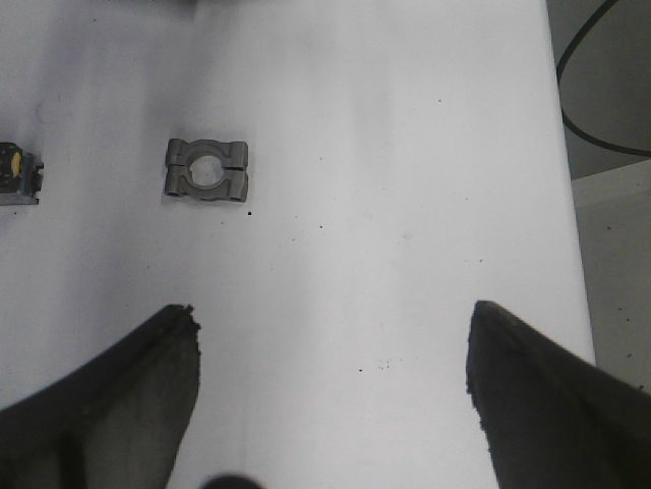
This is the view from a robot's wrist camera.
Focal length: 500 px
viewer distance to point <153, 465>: 3.6 in
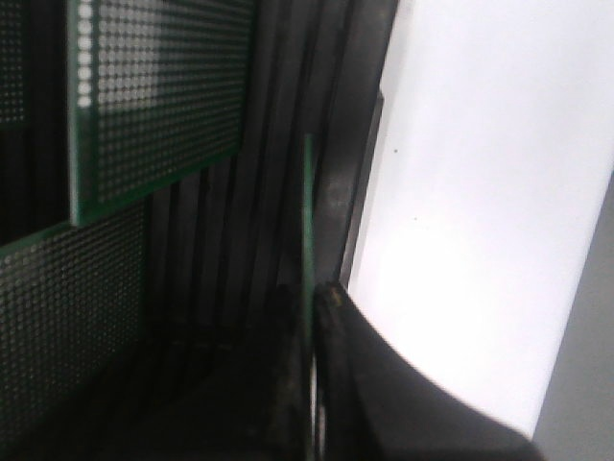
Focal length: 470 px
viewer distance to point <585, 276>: 8.4 in
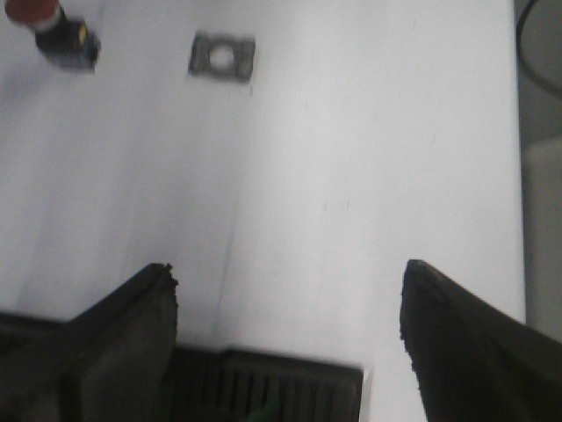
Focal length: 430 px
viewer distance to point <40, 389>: 2.4 in
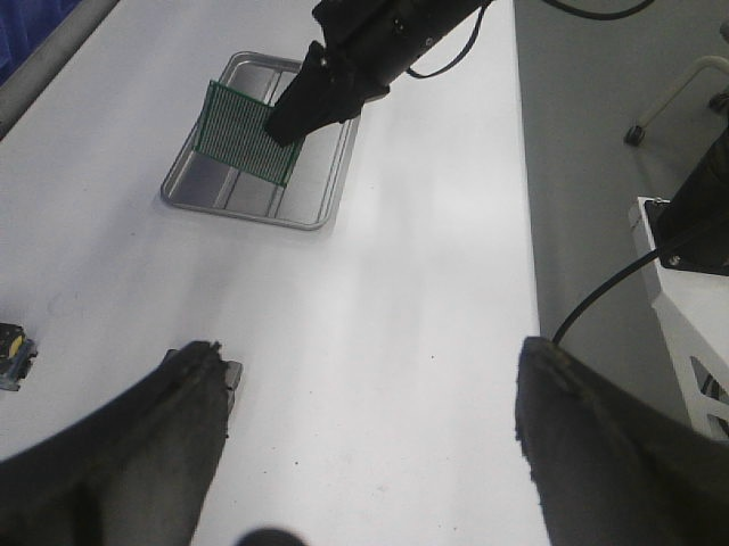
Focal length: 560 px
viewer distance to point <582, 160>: 70.3 in
